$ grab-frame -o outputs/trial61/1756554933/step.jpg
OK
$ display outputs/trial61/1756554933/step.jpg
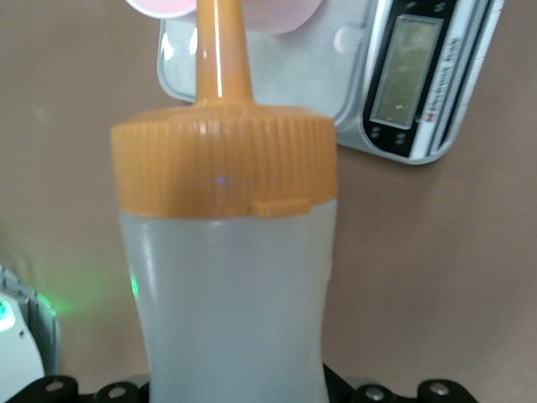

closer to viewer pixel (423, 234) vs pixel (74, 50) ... Pixel (423, 234)
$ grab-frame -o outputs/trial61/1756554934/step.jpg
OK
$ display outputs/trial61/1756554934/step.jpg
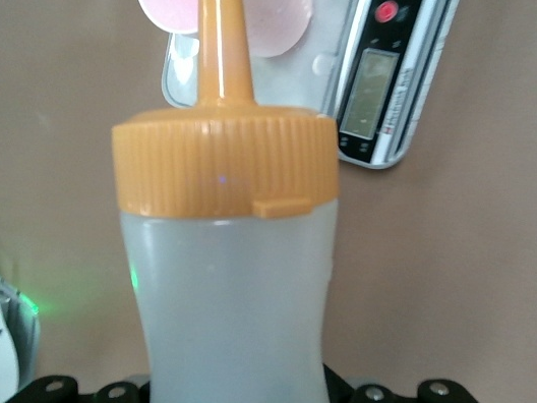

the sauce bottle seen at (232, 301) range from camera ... 74 millimetres
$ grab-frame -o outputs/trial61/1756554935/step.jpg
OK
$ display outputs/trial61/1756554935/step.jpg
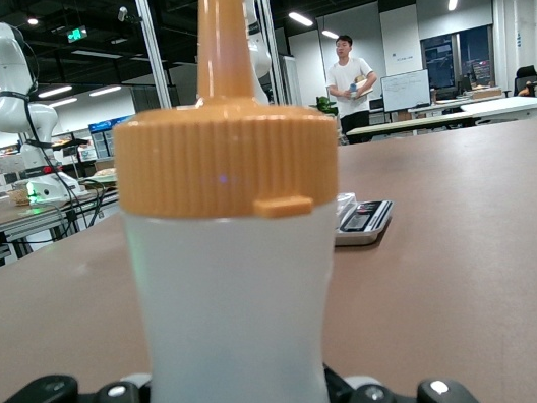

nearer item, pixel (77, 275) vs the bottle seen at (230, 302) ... The bottle seen at (230, 302)
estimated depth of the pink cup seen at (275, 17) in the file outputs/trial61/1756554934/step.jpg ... 220 millimetres
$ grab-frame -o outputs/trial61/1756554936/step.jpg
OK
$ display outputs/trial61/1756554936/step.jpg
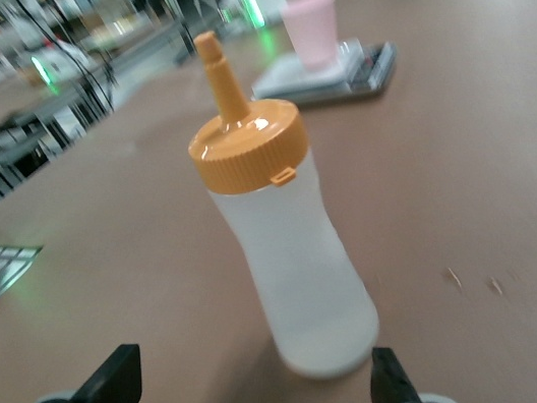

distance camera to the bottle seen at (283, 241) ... 183 millimetres
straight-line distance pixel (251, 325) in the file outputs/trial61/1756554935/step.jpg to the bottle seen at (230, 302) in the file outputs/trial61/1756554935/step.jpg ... 6 millimetres
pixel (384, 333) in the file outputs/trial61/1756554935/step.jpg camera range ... 272 millimetres
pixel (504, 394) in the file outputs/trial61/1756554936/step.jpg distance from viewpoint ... 193 millimetres
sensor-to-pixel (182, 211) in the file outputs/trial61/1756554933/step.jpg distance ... 73 millimetres
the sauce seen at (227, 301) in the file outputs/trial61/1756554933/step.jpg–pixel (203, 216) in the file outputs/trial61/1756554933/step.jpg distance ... 18 millimetres
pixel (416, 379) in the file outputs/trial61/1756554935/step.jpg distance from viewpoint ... 220 millimetres
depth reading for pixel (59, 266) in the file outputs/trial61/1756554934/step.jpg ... 471 millimetres
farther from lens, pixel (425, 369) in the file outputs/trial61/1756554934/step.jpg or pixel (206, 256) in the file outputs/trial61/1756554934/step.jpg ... Pixel (425, 369) in the file outputs/trial61/1756554934/step.jpg
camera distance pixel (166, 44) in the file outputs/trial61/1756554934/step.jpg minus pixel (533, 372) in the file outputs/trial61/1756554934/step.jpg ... 133 millimetres
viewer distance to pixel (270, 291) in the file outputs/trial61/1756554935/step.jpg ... 74 millimetres
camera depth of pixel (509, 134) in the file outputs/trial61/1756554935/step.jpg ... 1146 millimetres
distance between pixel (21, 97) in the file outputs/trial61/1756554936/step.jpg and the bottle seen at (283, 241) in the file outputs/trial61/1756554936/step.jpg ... 1891 millimetres
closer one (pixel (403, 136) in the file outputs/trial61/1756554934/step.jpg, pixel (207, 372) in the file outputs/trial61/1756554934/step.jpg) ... Pixel (207, 372) in the file outputs/trial61/1756554934/step.jpg
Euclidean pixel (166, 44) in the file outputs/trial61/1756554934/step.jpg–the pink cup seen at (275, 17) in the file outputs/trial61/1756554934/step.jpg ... 176 millimetres
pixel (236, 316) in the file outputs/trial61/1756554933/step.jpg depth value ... 77 millimetres
